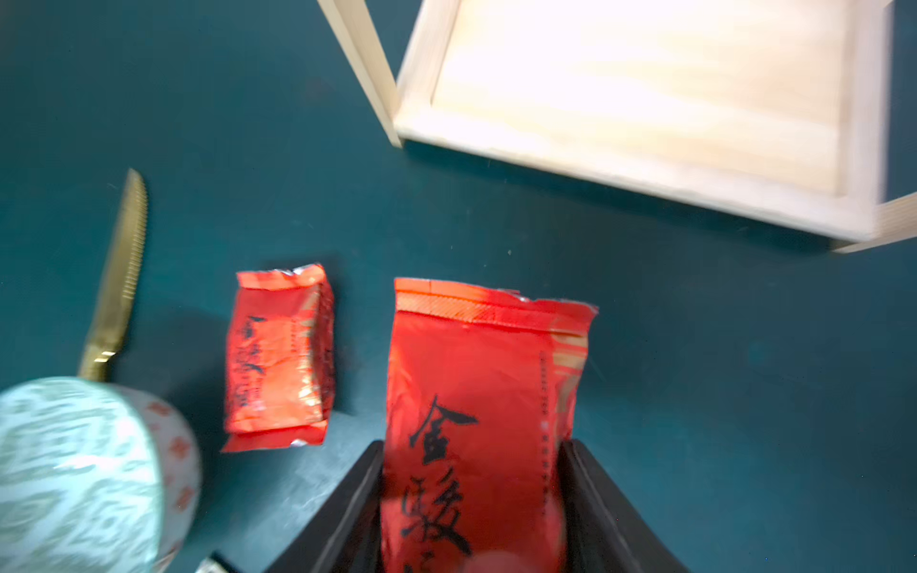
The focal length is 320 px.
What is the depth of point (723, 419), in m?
0.19
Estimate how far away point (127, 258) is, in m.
0.23
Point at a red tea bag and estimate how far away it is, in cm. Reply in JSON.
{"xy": [488, 351], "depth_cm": 8.5}
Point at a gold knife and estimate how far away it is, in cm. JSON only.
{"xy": [125, 249], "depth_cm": 22.8}
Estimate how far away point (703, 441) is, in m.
0.19
